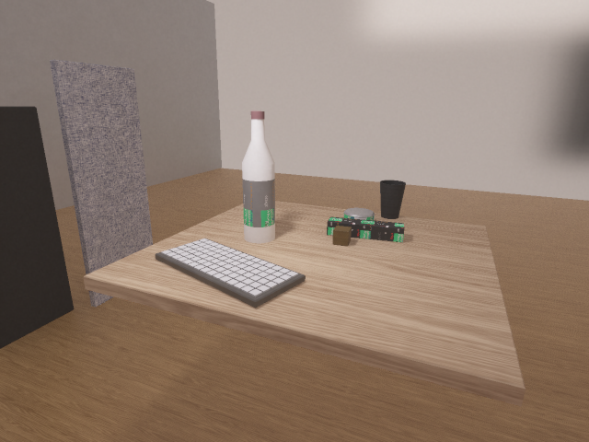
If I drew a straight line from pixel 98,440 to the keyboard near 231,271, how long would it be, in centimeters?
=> 97 centimeters.
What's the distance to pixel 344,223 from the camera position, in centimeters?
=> 93 centimeters.
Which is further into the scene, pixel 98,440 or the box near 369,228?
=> Pixel 98,440.
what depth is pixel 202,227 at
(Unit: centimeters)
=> 99 centimeters.
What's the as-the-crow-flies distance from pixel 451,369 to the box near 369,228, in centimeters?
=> 47 centimeters.
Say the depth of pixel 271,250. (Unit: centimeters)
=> 85 centimeters.
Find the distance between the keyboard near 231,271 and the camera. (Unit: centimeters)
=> 70 centimeters.
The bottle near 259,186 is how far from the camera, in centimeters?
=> 84 centimeters.
